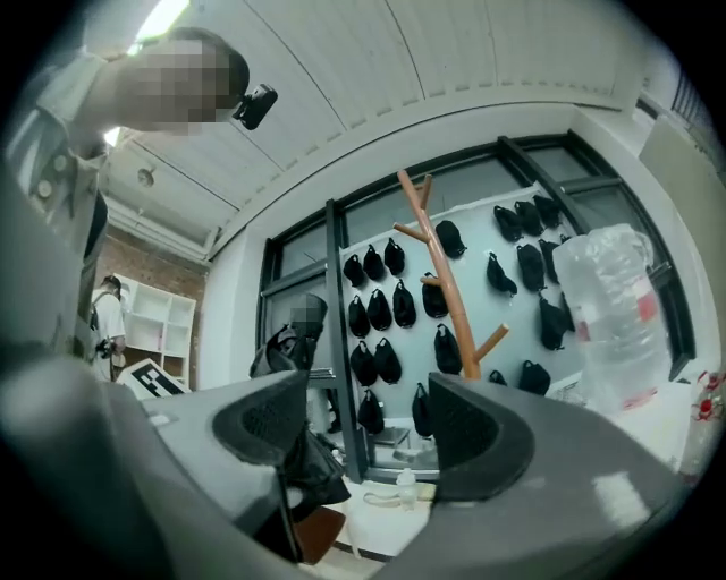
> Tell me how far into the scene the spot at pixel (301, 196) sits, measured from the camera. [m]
1.430 metres.
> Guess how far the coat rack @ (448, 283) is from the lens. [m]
0.341 metres.
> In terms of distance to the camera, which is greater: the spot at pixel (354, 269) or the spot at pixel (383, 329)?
The spot at pixel (354, 269).
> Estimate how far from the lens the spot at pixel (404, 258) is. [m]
1.064 metres.
